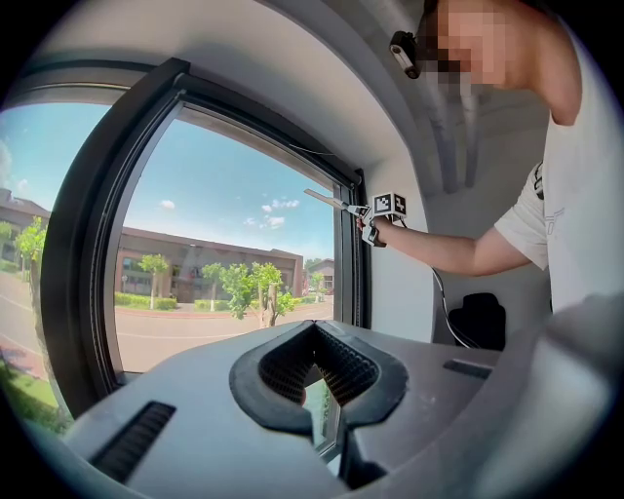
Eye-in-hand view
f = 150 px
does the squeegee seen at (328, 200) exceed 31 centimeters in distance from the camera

Yes.

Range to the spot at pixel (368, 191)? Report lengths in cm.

70.8

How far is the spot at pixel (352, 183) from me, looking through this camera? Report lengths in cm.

69.8

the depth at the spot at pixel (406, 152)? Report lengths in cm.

55.9

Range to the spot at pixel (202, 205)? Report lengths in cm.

35.2

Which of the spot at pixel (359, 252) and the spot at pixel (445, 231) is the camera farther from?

spot at pixel (445, 231)

